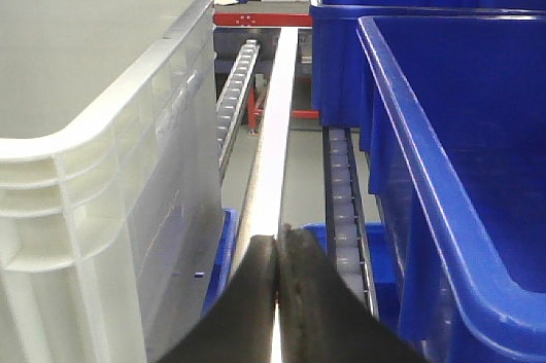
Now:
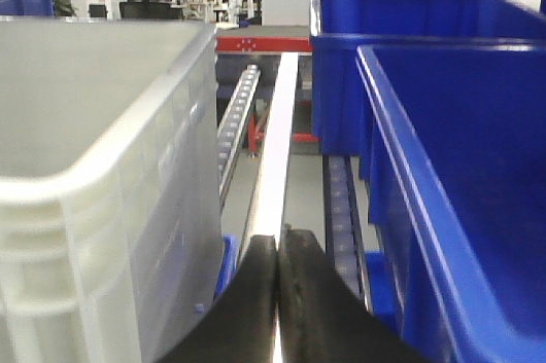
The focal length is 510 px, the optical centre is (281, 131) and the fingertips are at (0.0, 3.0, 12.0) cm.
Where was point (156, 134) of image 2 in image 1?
[153, 98]
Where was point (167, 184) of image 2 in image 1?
[165, 151]
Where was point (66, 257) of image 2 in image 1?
[61, 216]
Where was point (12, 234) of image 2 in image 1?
[5, 192]
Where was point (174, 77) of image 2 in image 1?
[171, 42]
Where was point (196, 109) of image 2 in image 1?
[194, 78]
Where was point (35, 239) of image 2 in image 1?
[29, 197]
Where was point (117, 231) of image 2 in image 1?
[114, 193]
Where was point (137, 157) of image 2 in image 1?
[133, 119]
